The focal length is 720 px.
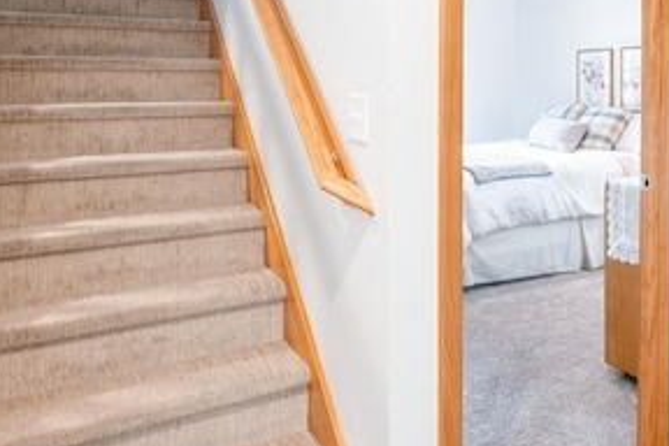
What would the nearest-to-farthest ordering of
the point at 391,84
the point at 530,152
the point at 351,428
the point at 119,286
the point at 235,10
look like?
the point at 391,84 → the point at 351,428 → the point at 119,286 → the point at 235,10 → the point at 530,152

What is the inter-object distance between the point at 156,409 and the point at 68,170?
927 mm

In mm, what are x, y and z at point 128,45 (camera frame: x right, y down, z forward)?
(-825, -741, 3211)

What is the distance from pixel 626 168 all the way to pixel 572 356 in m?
2.24

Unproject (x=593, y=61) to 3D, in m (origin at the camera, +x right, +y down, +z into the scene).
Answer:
(2.47, -1.55, 6.53)

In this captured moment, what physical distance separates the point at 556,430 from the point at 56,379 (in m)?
1.60

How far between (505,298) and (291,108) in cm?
248

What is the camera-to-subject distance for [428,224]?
5.35ft

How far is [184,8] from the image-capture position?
350 cm

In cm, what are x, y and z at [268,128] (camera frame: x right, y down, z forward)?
(-21, -32, 252)

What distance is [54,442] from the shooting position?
6.13 ft

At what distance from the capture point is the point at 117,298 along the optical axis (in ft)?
7.41

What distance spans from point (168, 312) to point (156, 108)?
0.94 metres

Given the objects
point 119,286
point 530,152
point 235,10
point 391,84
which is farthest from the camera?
point 530,152

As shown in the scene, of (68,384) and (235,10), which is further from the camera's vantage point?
(235,10)

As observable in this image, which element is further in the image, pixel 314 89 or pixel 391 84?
pixel 314 89

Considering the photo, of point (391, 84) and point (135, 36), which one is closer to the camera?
point (391, 84)

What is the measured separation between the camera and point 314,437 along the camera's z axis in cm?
209

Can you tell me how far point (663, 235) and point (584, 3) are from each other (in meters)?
5.37

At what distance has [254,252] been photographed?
2488 mm

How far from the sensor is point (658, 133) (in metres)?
2.01

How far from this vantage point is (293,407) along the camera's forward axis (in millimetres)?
2132

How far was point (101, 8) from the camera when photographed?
338cm
